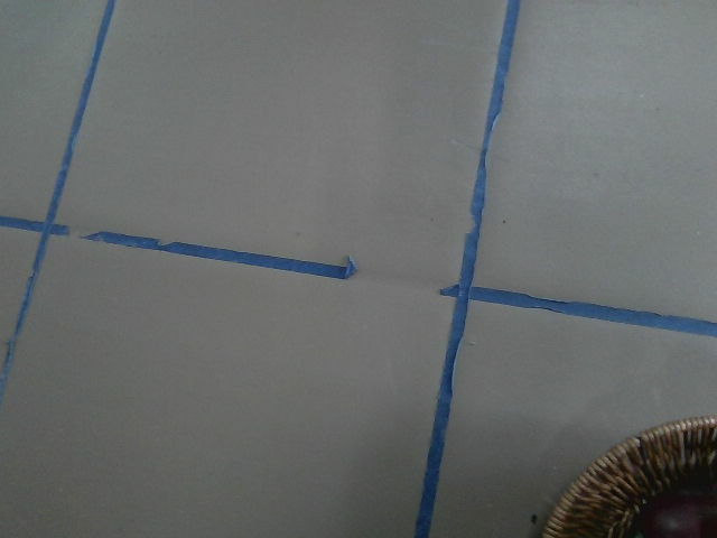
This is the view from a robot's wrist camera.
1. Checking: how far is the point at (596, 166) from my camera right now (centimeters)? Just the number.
38.6
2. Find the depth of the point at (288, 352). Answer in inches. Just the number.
16.4
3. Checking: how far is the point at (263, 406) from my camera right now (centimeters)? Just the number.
41.2
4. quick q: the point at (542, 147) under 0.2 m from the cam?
no
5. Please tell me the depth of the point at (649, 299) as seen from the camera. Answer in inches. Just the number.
14.2
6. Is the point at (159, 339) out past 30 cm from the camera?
yes
